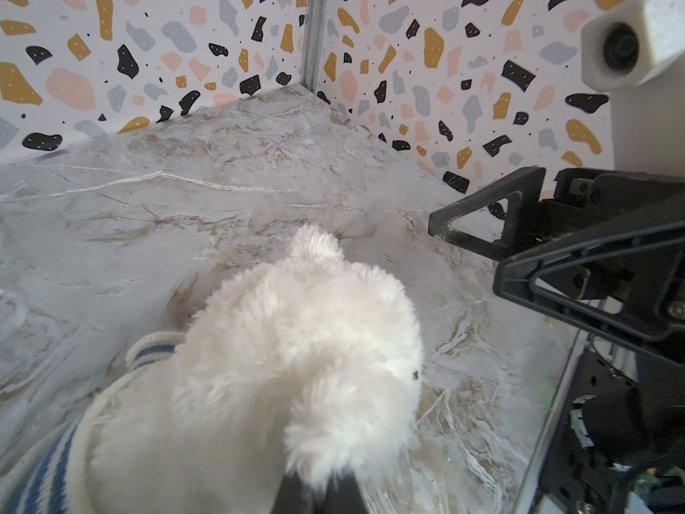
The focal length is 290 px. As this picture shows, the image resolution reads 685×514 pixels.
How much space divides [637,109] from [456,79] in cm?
49.2

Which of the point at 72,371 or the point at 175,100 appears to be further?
the point at 175,100

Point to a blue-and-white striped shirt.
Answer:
[43,471]

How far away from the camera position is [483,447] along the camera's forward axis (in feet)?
1.019

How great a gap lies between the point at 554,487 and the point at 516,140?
0.504 m

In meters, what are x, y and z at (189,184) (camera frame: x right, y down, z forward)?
(-0.241, -0.105, 0.434)

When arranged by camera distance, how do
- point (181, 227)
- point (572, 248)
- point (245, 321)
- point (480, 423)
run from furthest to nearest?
point (181, 227) → point (480, 423) → point (572, 248) → point (245, 321)

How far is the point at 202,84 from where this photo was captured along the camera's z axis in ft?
1.857

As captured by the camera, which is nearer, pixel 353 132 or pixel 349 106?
pixel 353 132

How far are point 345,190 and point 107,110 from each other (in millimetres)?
425

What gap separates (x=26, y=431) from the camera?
220 millimetres

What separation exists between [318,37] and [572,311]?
759 mm

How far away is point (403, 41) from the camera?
60.6 cm

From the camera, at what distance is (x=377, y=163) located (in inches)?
22.85

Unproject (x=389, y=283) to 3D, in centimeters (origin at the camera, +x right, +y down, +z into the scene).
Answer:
(1.9, 1.1, 12.0)

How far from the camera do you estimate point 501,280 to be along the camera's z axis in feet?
0.436

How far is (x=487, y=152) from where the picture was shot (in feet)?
1.976

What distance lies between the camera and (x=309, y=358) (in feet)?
0.301
